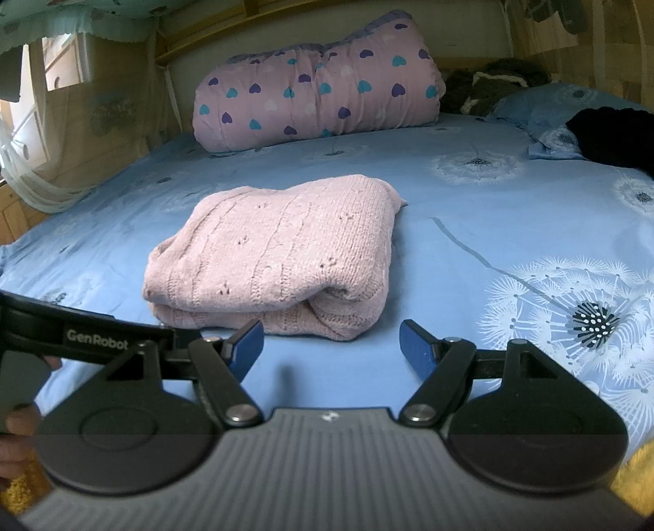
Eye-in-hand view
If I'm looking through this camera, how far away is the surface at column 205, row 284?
19.9 centimetres from the camera.
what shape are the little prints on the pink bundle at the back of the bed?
hearts
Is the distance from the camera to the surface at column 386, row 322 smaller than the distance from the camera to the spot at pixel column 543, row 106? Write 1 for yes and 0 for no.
1
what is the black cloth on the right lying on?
the blue bedding
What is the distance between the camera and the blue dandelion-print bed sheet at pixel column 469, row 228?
Maybe 28.5 centimetres.
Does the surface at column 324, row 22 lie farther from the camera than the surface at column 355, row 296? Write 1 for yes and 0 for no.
1
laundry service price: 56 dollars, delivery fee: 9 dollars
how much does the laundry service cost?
the laundry service costs 56 dollars.
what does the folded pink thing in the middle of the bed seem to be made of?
knitted yarn
